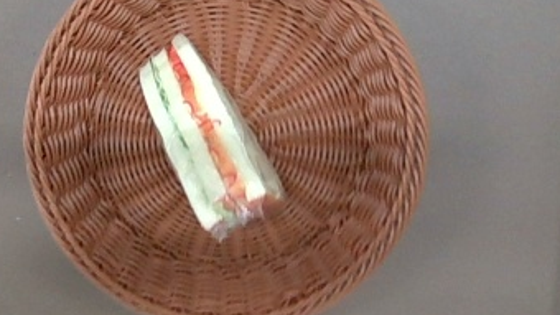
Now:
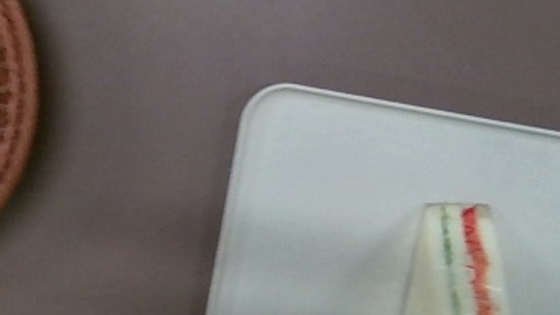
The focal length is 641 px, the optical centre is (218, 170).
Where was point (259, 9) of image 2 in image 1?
out of view
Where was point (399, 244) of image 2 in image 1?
out of view
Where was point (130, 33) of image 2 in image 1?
[475, 40]
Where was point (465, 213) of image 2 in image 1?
out of view
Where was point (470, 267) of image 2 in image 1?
out of view
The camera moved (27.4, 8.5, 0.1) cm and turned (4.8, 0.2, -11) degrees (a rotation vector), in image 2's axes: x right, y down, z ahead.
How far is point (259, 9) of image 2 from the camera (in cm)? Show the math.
In image 1: out of view, so can't triangulate
Estimated depth ≈ 48.1 cm
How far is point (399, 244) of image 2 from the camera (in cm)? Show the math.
In image 1: out of view, so can't triangulate
Estimated depth ≈ 49.5 cm
